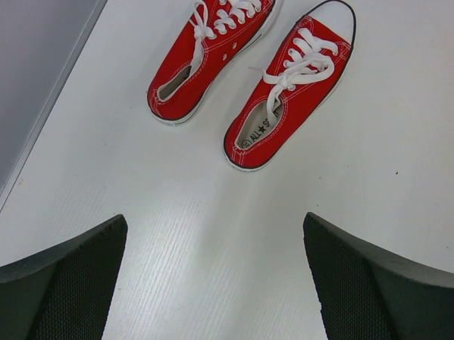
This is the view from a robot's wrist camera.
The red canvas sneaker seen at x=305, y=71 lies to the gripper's right.
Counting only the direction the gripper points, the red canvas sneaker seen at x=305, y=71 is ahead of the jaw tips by 23.3 cm.
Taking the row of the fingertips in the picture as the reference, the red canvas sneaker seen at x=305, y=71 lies above it.
